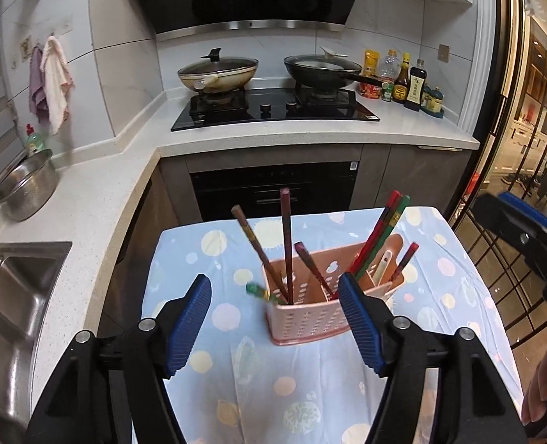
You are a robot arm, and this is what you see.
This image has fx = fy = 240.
Q: Determine whether the surface at <347, 222> or the pink perforated plastic caddy at <307, 320> is closer to the camera. Answer in JSON.
A: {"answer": "pink perforated plastic caddy at <307, 320>"}
Q: Give me the range from the camera to the blue dotted tablecloth at <311, 396>. In cm, please. Answer in JSON.
A: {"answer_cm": 26.6}
Q: If you measured straight from the blue dotted tablecloth at <311, 396> to the pink perforated plastic caddy at <307, 320> with a ruler, what would you get, in cm? Answer in JSON.
A: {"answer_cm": 12.9}
Q: Give me the direct distance from the surface at <353, 175> to the surface at <347, 222>. In cm, please. Answer in JSON.
A: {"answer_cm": 42.4}
Q: If you measured from the camera, would the surface at <353, 175> or the surface at <191, 234> be closer? Answer in JSON.
A: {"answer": "surface at <191, 234>"}
Q: What is the distance between the surface at <410, 299> and the surface at <191, 234>, measured point to point, in cm? Answer in JSON.
A: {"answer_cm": 43.8}
Q: Estimate the camera's range to the surface at <374, 374>. In cm, please. Answer in JSON.
A: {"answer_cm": 28.2}
